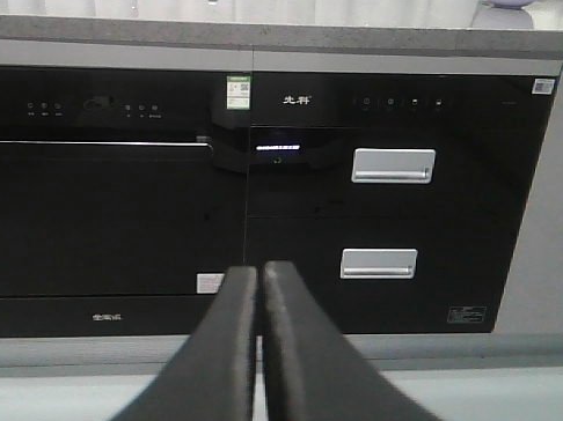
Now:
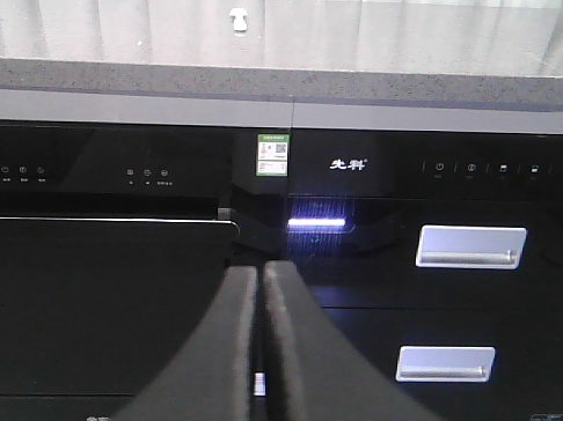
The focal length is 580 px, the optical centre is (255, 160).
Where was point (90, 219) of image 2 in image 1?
[98, 143]
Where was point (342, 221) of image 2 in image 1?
[296, 146]
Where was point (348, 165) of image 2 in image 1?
[296, 101]
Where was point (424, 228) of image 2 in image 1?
[357, 151]
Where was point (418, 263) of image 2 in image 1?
[353, 179]
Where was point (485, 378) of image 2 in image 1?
[411, 276]
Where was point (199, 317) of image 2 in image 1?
[184, 227]
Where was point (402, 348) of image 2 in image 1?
[344, 250]
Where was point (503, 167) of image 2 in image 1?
[414, 101]
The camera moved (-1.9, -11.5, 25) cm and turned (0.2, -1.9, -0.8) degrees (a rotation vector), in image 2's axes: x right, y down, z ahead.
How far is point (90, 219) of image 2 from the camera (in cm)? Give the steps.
Same point in image 1: (98, 143)
Lens distortion: small
Corrected for the turn = (98, 143) rotated by (-0.2, 1.9, 0.8) degrees = (119, 143)
Shift in y = 143 − 219 = -76 px
Pixels from centre = 143 − 160 = -17 px
Depth = (focal length × move down − pixels from centre × move ahead) / shift = (580 × (-11.5) − (-17) × 25) / (-76) = (-6670 − (-425)) / (-76) = -6245 / (-76) = 82.2 cm
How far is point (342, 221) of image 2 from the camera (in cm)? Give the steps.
Same point in image 1: (296, 146)
Lens distortion: small
Corrected for the turn = (296, 146) rotated by (-0.2, 1.9, 0.8) degrees = (316, 149)
Shift in y = 149 − 221 = -72 px
Pixels from centre = 149 − 160 = -11 px
Depth = (focal length × move down − pixels from centre × move ahead) / shift = (580 × (-11.5) − (-11) × 25) / (-72) = (-6670 − (-275)) / (-72) = -6395 / (-72) = 88.8 cm
